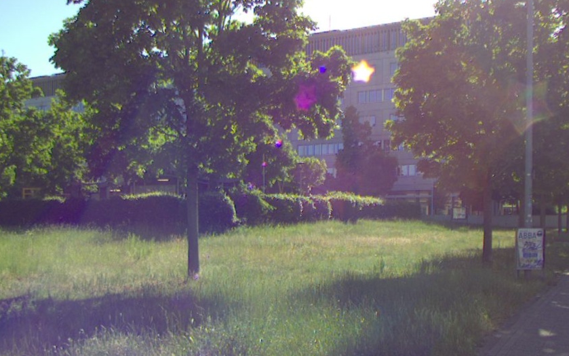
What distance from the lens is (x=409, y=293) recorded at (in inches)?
413

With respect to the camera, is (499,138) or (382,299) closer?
(382,299)

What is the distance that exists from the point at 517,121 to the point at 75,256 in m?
12.5

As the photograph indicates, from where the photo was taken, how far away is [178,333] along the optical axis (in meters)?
7.26

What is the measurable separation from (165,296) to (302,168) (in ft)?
141

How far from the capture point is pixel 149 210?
38.1 meters

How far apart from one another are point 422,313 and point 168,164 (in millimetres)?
7139

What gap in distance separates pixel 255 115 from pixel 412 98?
16.6 ft

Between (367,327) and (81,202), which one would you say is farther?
(81,202)

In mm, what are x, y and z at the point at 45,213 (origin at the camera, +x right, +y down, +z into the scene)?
(-15346, 2161, 41871)

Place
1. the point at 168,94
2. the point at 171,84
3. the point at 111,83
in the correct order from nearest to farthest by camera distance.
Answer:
the point at 111,83, the point at 168,94, the point at 171,84

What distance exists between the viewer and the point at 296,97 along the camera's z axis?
43.3ft

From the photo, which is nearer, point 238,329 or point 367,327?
point 238,329

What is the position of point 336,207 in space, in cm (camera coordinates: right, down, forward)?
(385, 223, 5255)

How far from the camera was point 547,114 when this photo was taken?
55.5 ft

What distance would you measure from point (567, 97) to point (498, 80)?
177 centimetres

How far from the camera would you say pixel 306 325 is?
24.9 ft

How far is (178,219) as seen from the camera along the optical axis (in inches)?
1472

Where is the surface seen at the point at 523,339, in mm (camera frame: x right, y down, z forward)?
(2841, 1864, 8262)

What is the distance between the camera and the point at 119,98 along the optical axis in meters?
12.5

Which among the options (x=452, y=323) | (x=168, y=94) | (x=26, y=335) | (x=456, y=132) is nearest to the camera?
(x=26, y=335)

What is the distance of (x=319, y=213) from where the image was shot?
1856 inches

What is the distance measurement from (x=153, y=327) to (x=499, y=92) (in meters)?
12.9
